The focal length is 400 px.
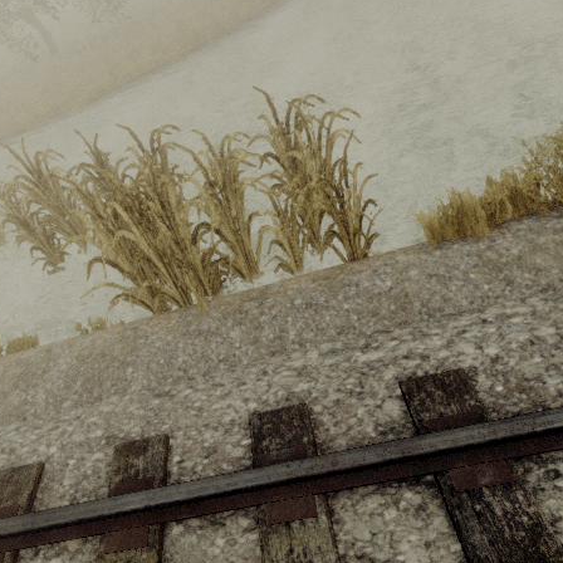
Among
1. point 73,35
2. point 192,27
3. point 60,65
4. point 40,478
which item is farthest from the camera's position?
point 73,35

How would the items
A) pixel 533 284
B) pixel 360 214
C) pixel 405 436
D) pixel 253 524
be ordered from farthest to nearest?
pixel 360 214 > pixel 533 284 > pixel 405 436 > pixel 253 524

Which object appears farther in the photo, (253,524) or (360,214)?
(360,214)

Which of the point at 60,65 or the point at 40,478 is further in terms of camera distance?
the point at 60,65

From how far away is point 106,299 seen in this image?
5555mm

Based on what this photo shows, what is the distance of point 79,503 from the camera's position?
2303mm

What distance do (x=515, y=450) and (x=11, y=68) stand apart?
27160 mm

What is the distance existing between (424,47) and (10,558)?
35.3 feet

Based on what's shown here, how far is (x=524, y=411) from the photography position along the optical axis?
7.84 feet

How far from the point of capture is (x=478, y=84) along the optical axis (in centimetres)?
732

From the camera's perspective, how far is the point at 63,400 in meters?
3.40

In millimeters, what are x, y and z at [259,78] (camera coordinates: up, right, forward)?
(5336, -631, 10604)

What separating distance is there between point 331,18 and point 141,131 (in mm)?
7134

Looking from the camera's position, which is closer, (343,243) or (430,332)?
(430,332)

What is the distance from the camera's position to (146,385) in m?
3.32

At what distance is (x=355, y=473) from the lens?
88.8 inches

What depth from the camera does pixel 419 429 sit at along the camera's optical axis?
2.39m

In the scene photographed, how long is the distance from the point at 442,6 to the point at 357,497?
40.5ft

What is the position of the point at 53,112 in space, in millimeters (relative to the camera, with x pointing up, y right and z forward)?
(6027, -8168, 13625)

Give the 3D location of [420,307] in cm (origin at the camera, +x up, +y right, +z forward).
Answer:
(-20, 106, 326)

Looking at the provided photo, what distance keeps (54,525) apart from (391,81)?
8.92 metres

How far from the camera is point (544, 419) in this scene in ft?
6.96

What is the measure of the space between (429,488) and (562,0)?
35.8ft
